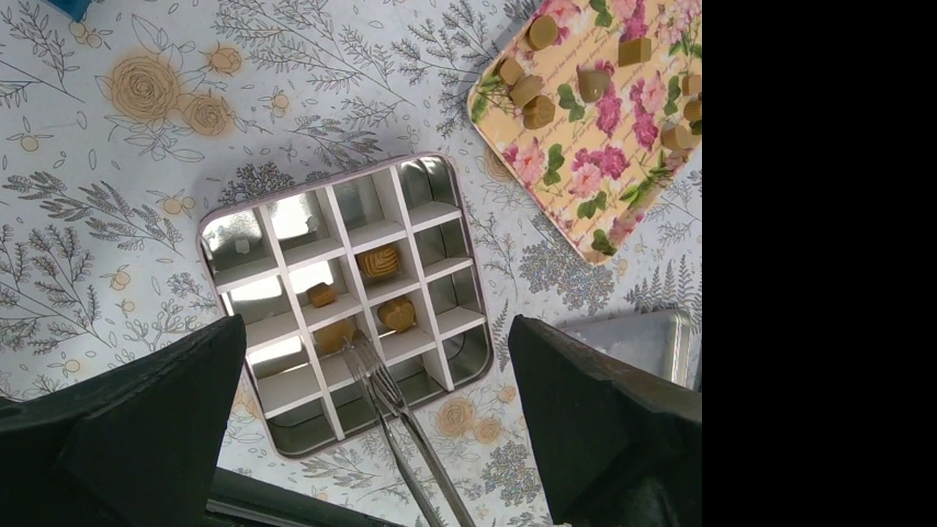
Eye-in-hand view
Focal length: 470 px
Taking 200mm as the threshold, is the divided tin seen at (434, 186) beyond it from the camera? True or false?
true
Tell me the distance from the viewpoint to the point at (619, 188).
about 434mm
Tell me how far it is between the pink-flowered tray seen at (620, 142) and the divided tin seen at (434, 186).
about 208mm
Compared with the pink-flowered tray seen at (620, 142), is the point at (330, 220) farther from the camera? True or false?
false
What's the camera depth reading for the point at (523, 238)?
about 418mm
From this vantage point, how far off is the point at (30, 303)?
about 324mm
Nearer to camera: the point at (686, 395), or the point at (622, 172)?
the point at (686, 395)
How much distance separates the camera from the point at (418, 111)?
about 371mm
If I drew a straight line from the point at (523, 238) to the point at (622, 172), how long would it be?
about 121mm
